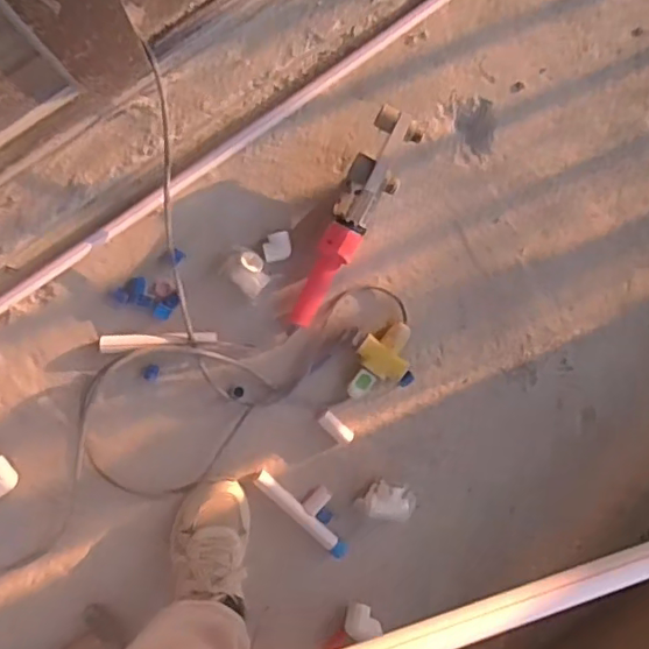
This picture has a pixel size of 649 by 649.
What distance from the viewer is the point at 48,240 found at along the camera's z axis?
0.976m

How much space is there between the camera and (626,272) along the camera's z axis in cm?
107.9

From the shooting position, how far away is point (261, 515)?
1.086 metres

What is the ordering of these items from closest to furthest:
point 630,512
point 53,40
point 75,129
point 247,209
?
point 53,40, point 75,129, point 247,209, point 630,512

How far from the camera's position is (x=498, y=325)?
3.501 ft

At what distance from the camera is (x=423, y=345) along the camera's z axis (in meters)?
1.056

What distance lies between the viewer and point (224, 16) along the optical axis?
0.878 m

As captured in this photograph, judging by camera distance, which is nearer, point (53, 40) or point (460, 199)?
point (53, 40)

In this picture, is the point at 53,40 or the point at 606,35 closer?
the point at 53,40

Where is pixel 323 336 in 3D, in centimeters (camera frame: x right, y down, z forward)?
(-0.2, 1.8, 101.1)

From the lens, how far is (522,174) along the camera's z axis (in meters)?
1.059

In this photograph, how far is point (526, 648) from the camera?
1048 mm

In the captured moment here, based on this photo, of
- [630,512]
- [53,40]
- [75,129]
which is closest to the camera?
[53,40]

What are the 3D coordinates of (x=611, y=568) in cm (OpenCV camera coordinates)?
(23.3, 19.8, 52.7)

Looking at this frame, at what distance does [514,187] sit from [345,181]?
28.0 centimetres

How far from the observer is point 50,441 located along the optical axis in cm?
98.0

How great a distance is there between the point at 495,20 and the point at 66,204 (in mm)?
706

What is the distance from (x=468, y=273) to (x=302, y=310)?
11.27 inches

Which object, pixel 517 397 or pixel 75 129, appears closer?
pixel 75 129

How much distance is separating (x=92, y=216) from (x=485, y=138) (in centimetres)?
62.2

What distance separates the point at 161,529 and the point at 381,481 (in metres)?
0.352

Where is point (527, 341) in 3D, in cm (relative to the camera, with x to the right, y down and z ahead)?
(33.3, 2.9, 107.2)

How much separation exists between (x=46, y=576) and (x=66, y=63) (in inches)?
29.86
